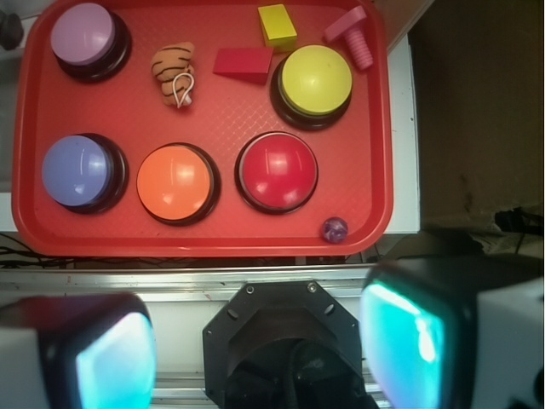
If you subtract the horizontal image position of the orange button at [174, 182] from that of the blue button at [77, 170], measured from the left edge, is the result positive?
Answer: no
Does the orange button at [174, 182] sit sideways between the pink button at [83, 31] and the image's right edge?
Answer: yes
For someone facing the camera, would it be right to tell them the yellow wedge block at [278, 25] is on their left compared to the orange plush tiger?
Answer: yes
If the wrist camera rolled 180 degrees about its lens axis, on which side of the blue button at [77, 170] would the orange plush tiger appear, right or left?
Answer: left
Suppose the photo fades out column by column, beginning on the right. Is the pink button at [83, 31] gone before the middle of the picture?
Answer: no
